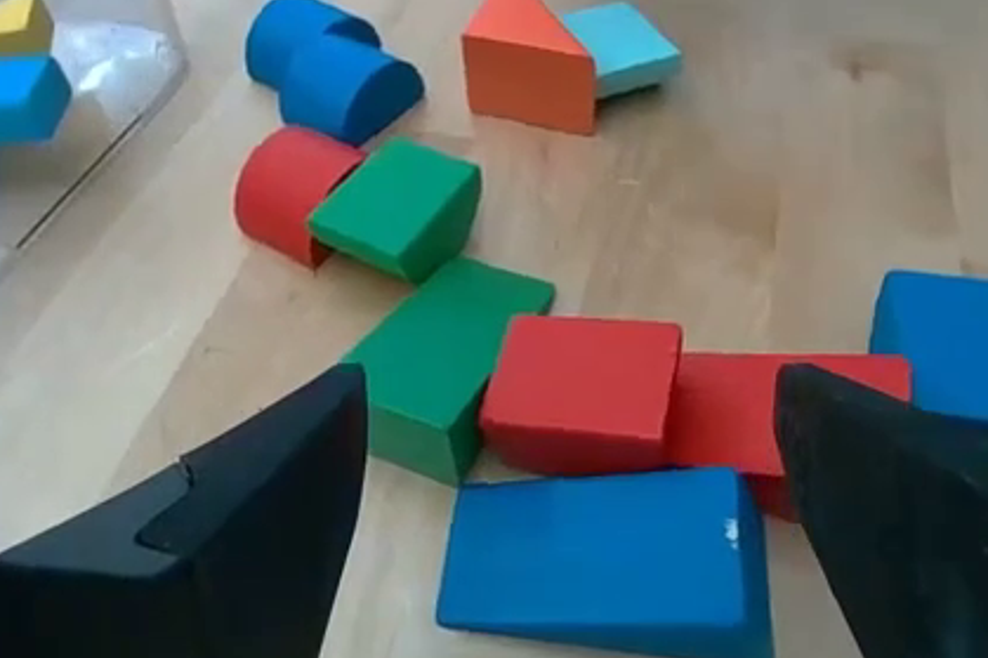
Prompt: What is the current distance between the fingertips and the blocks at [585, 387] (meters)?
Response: Around 0.045 metres to the blocks at [585, 387].

